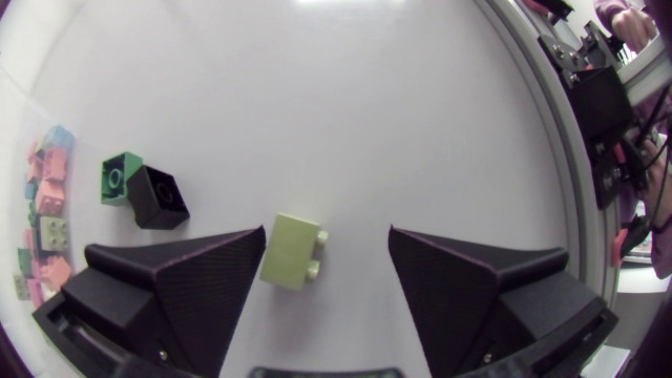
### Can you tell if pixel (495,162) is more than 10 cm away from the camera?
yes

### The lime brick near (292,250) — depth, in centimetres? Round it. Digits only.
10

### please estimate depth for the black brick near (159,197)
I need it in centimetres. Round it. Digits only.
11

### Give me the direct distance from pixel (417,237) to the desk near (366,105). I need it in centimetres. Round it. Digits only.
9

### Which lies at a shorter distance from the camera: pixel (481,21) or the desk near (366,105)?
desk near (366,105)

